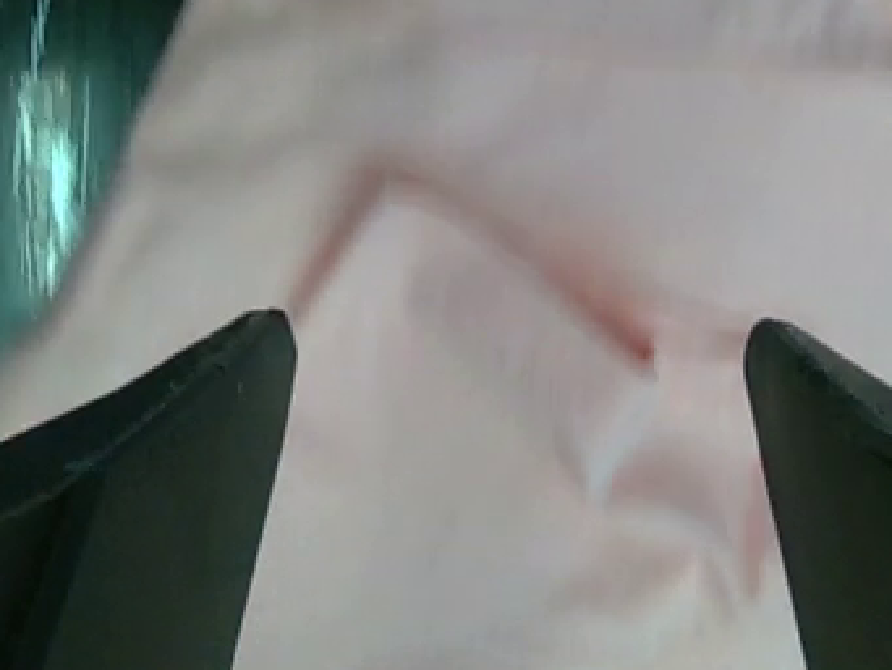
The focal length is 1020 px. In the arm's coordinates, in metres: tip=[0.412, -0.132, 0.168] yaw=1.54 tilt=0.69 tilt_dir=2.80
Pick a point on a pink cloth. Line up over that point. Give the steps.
Pink cloth: pixel (503, 108)
Going straight down, the gripper lands at: (391, 168)
Offset right in the picture ≈ 0.032 m
Offset up in the picture ≈ 0.017 m
Picture right, in the arm's axes = (cos(yaw), sin(yaw)) = (cos(1.54), sin(1.54)) = (0.031, 1.000)
Picture up, in the arm's axes = (-sin(yaw), cos(yaw)) = (-1.000, 0.031)
Move = offset right × picture right + offset up × picture up = 0.032 × (0.031, 1.000) + 0.017 × (-1.000, 0.031) = (-0.016, 0.033) m
New position = tip + move = (0.412, -0.132) + (-0.016, 0.033) = (0.396, -0.099) m
Distance to move = √((-0.016)² + 0.033²) = 0.037 m
Lined up before moving (within 0.02 m)? 0.037 ≥ 0.02, so no
